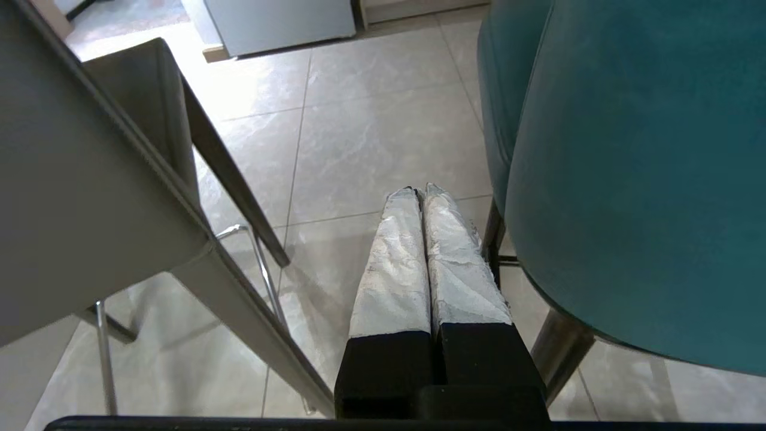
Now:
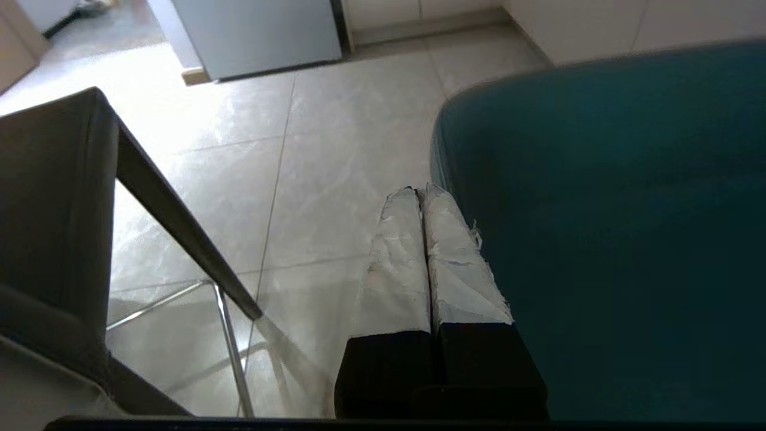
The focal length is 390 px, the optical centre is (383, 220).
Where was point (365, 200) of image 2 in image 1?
[382, 164]
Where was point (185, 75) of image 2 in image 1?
[206, 53]
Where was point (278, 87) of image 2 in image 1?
[295, 62]
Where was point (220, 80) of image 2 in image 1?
[239, 57]
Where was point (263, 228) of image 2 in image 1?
[287, 189]
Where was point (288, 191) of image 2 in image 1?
[309, 157]
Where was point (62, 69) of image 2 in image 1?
[87, 49]
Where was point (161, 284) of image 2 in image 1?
hidden
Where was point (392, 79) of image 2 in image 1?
[405, 54]
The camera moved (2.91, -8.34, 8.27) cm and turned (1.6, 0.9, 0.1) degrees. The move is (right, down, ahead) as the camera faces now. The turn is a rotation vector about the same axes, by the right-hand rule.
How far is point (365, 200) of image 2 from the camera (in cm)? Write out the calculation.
Same point in image 1: (382, 164)
Lens distortion: small
With the camera's turn undone = (382, 164) rotated by (-1.6, -0.9, -0.1) degrees = (376, 175)
Parallax in y = 175 - 200 = -25 px
Pixels from centre = 175 - 220 = -45 px
Depth = (focal length × move down - pixels from centre × move ahead) / parallax = (390 × (-8.34) - (-45) × 8.27) / (-25) = (-3252.6 - (-372.15)) / (-25) = -2880.45 / (-25) = 115.2 cm
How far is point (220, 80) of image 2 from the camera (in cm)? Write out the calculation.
Same point in image 1: (239, 57)
Lens distortion: small
With the camera's turn undone = (239, 57) rotated by (-1.6, -0.9, -0.1) degrees = (233, 69)
Parallax in x = 233 - 220 = 13 px
Pixels from centre = 233 - 383 = -150 px
Depth = (focal length × move right - pixels from centre × move ahead) / parallax = (390 × 2.91 - (-150) × 8.27) / 13 = (1134.9 - (-1240.5)) / 13 = 2375.4 / 13 = 182.7 cm
